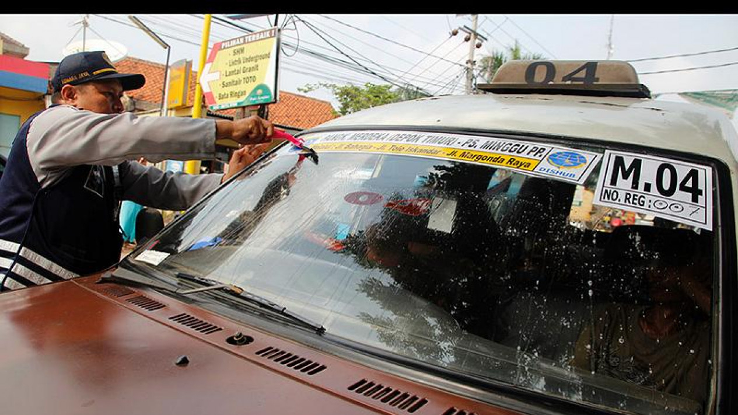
1. For real, which is bigger: the blue baseball cap at pixel (91, 71) or the roof sign box at pixel (567, 78)?
The roof sign box
2. Could you tell me how far apart the blue baseball cap at pixel (91, 71) and the roof sign box at pixel (567, 78) really are?
1.39 m
3. What's the camera's distance to the blue baseball cap at pixel (91, 71)?
2.02 m
